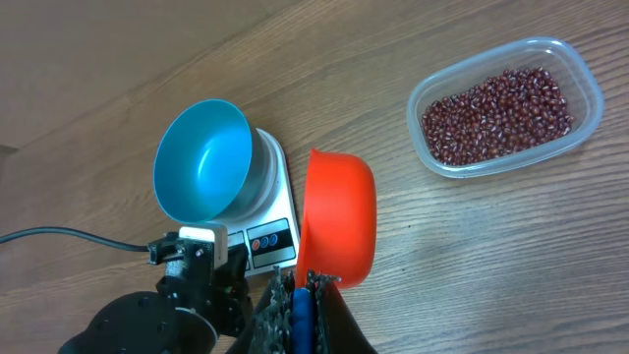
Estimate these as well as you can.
How far off is the point at <139, 200> from the point at <574, 94>, in metres?
=> 0.661 meters
Need to know if the point at <53, 136> is further from the camera than the point at <30, 337>.
=> yes
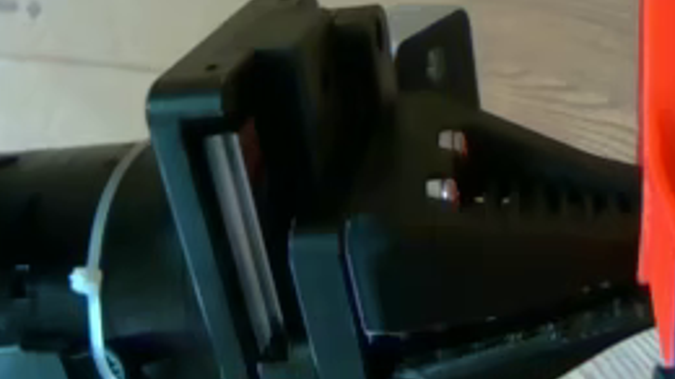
How far off is the point at <343, 180> from the point at <167, 86>, in metres?
=> 0.036 meters
Need to know if the point at <343, 180> is further from the camera than the point at <76, 138>.
=> no
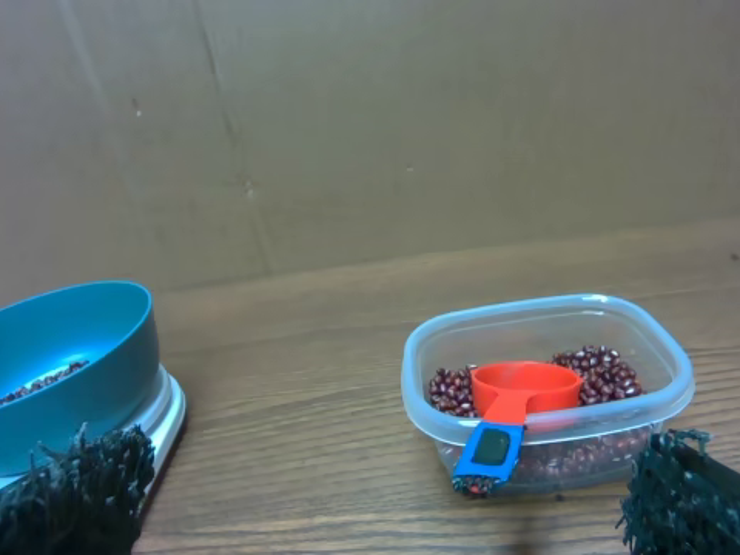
How far off is the point at <114, 264> from the point at <602, 215>, in metres?
=> 0.616 meters
Need to know if the point at <378, 373> is further from the camera than the point at <632, 79>.
=> no
